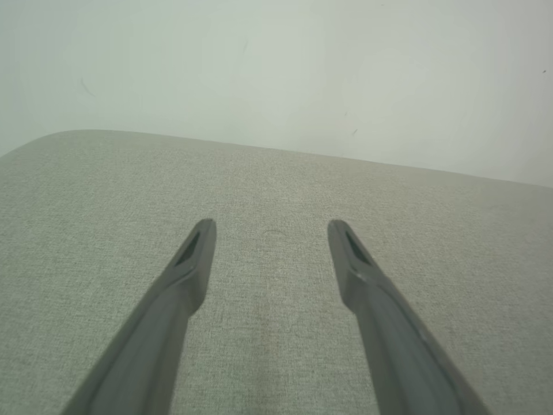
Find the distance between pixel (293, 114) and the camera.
~63.3cm.
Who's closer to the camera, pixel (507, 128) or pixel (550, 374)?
Pixel (550, 374).
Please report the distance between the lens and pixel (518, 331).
~22.6cm.
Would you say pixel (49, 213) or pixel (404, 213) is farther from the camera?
Pixel (404, 213).
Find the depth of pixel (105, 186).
~29.1cm.
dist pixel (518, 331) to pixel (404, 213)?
~15.5cm.
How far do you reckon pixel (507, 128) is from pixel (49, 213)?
~91.7cm.
